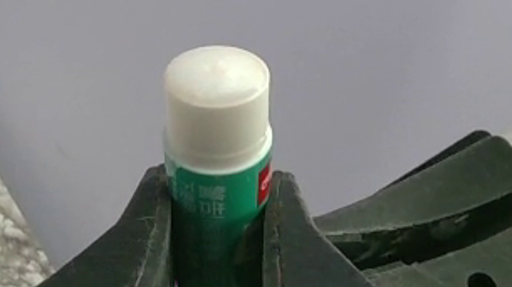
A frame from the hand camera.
A gripper closing on the white cap at pixel (215, 84) needs an opening of about 1.7cm.
A string stretched from the white cap at pixel (215, 84) to the green glue stick at pixel (215, 140) would measure 0.9cm.
From the lens, the green glue stick at pixel (215, 140) is about 10.7cm away.
The white cap at pixel (215, 84) has a depth from the camera of 10.5cm.
